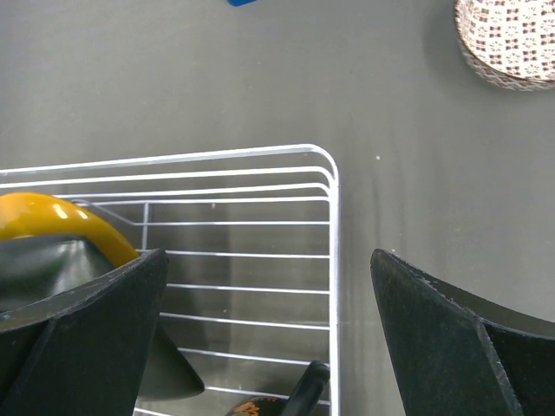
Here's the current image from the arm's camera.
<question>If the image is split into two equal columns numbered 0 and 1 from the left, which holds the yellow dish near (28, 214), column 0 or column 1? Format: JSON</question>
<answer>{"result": "column 0"}</answer>
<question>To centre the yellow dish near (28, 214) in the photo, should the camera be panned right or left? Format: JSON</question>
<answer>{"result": "left"}</answer>
